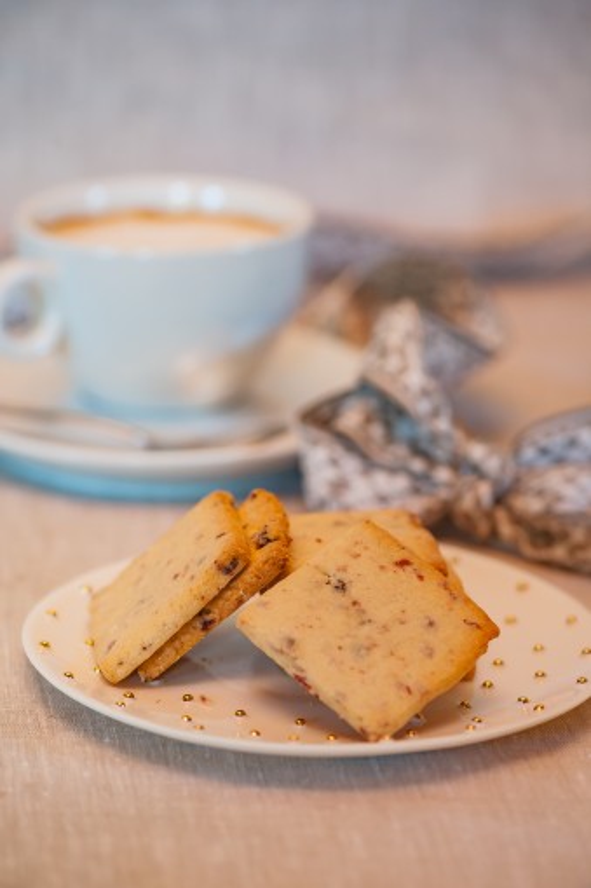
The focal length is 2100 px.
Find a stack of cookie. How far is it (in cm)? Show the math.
Location: (304, 606)
Edges: (95, 595), (495, 630)
Apparent size = sqrt((495 - 95)^2 + (630 - 595)^2) = 402 px
True size: about 10.2 cm
Depth = focal length * true size / apparent size = 2100 * 10.2 / 402 = 53.3 cm
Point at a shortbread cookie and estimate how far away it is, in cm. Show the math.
Location: (370, 630)
Edges: (248, 606), (482, 651)
Apparent size = sqrt((482 - 248)^2 + (651 - 606)^2) = 238 px
True size: about 5.9 cm
Depth = focal length * true size / apparent size = 2100 * 5.9 / 238 = 52.1 cm
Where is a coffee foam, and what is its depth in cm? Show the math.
Location: (161, 229)
Edges: (40, 229), (281, 229)
Apparent size = 281 - 40 = 241 px
True size: about 9.0 cm
Depth = focal length * true size / apparent size = 2100 * 9.0 / 241 = 78.4 cm
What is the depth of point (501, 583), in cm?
59.9
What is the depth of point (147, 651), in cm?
53.3
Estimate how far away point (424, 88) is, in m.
0.996
